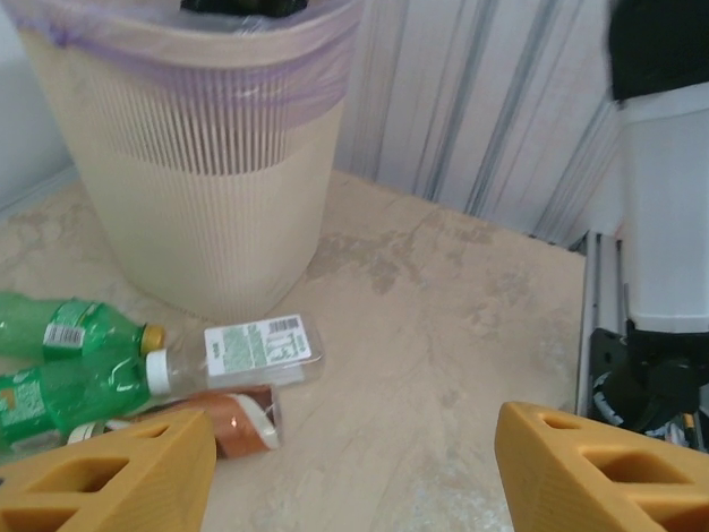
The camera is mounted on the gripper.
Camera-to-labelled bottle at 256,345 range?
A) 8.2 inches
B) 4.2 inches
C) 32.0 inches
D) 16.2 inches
D
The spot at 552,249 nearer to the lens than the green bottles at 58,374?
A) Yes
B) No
B
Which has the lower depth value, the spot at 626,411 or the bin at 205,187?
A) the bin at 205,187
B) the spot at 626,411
A
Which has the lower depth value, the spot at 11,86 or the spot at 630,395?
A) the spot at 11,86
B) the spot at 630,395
B
